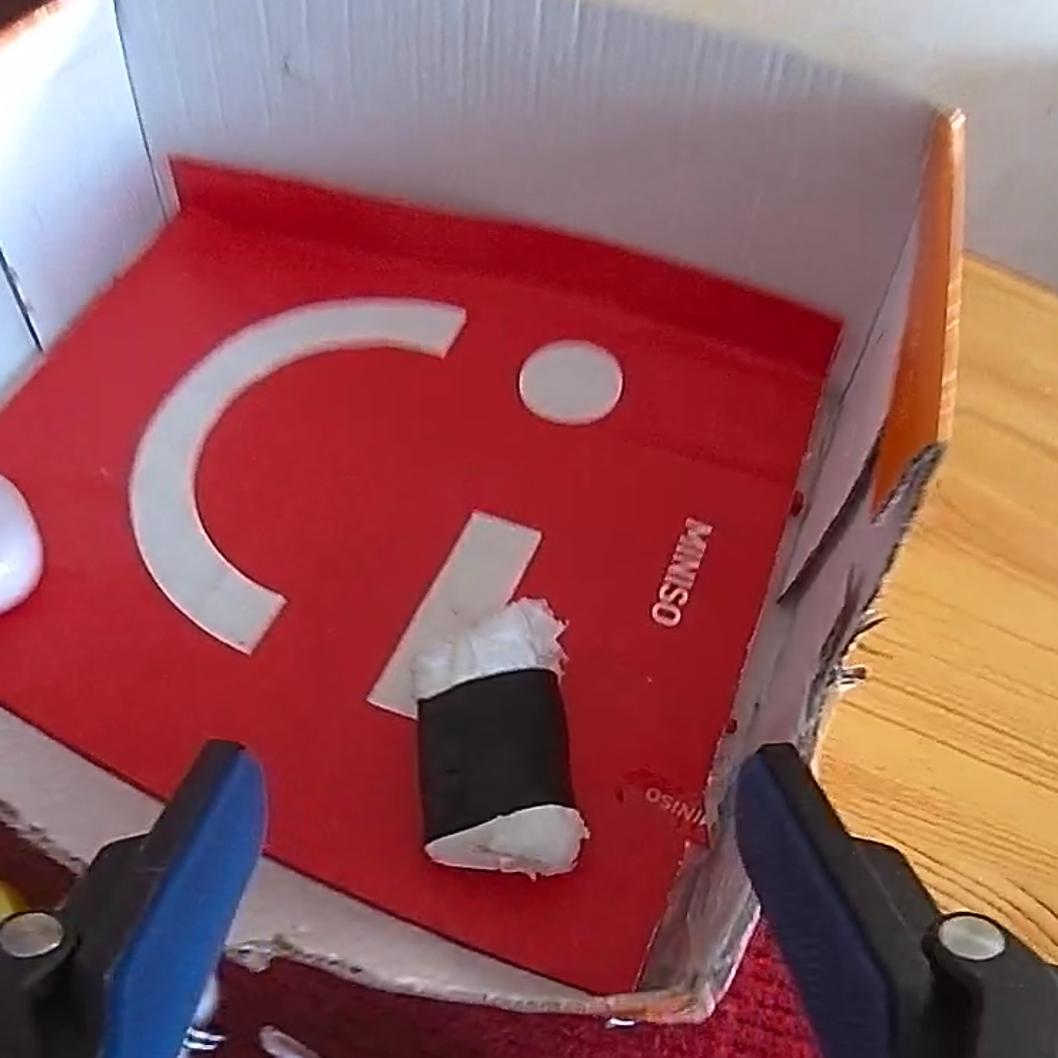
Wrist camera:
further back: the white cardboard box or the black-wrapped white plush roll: The white cardboard box
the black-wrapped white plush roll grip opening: 35 mm
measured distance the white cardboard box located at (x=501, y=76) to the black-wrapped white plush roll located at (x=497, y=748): 188 mm
